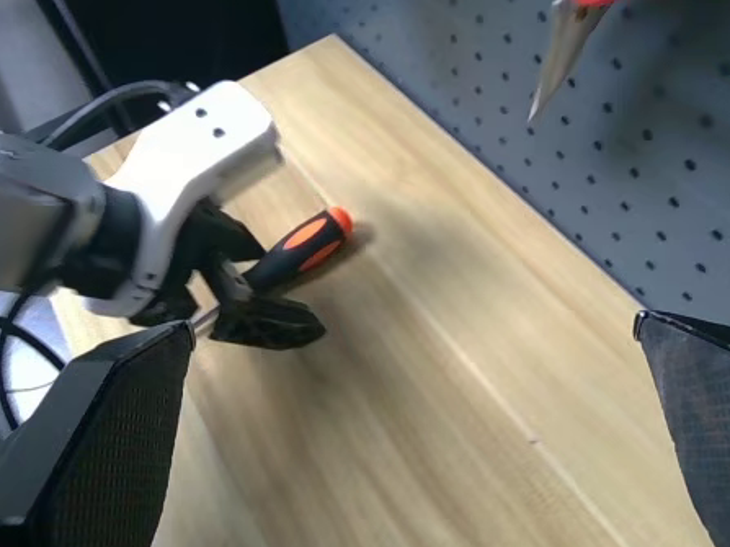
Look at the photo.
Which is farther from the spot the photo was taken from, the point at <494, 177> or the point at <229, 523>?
point at <494, 177>

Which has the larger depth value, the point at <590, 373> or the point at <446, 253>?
point at <446, 253>

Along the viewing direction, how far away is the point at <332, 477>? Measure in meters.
0.327

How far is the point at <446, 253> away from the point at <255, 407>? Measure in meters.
0.148

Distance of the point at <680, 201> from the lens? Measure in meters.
0.300

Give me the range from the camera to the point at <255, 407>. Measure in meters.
0.357

